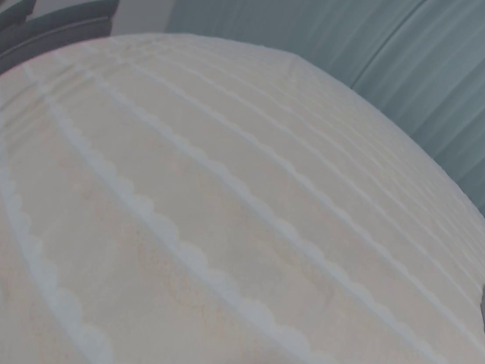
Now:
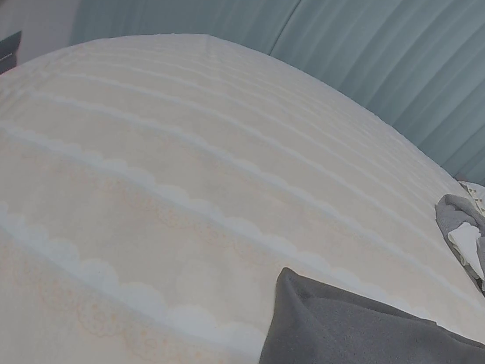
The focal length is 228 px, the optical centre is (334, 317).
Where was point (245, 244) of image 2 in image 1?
[253, 337]
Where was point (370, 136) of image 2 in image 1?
[433, 196]
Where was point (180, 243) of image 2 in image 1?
[183, 326]
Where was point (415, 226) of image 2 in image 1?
[456, 315]
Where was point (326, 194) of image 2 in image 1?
[366, 273]
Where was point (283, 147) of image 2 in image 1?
[334, 206]
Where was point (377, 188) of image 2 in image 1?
[425, 265]
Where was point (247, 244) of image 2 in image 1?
[255, 337]
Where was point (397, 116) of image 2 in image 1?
[465, 174]
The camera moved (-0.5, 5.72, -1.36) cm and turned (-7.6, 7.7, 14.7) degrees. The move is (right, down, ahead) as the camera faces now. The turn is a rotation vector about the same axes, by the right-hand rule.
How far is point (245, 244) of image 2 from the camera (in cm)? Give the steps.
In image 1: (253, 337)
Lens distortion: too large to triangulate
Depth by eye: about 13.9 cm
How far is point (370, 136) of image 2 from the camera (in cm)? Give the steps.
In image 1: (433, 196)
Lens distortion: too large to triangulate
Depth by eye: about 47.5 cm
